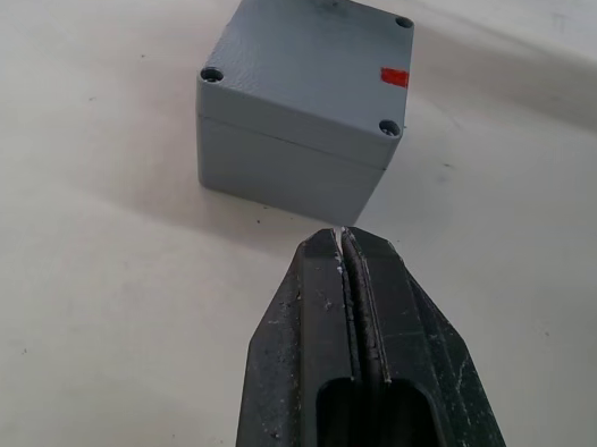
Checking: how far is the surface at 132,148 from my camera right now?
196 mm
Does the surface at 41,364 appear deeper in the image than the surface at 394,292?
Yep
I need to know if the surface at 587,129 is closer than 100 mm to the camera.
Nope
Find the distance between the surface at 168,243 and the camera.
174 mm
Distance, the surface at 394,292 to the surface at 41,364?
126 mm
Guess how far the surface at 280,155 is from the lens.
165 mm
